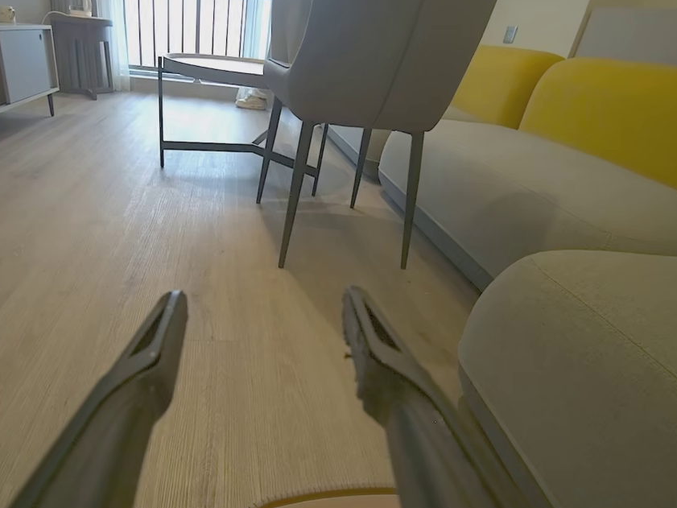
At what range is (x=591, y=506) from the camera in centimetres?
48.8

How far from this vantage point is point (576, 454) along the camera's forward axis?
0.514 m

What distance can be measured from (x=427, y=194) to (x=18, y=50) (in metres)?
2.094

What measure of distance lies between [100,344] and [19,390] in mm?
162

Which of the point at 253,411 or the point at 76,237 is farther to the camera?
the point at 76,237

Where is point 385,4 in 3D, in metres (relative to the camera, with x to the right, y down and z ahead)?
(0.096, -0.520, 0.828)

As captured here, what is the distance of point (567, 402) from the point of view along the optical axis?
53.4cm

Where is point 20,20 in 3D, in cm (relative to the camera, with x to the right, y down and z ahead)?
(-224.5, -167.5, 239.5)

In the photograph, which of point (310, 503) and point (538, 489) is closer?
point (310, 503)

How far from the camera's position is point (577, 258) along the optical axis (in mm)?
646

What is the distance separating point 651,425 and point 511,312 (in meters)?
0.224

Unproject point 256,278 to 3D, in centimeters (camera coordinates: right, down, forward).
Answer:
(-22.8, 6.6, 106.8)

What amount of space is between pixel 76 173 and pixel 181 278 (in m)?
0.950

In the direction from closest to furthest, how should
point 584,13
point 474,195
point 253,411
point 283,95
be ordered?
1. point 253,411
2. point 283,95
3. point 474,195
4. point 584,13

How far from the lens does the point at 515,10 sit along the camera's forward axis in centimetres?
251.6

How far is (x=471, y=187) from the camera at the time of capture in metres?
1.205

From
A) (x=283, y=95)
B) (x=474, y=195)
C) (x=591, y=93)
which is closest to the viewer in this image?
(x=283, y=95)

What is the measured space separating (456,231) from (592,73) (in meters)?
0.957

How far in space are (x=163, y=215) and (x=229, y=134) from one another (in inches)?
51.30

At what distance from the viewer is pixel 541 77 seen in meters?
1.894

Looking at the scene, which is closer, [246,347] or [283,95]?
[246,347]

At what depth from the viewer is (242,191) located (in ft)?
5.284

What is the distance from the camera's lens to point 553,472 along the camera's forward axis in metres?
0.542
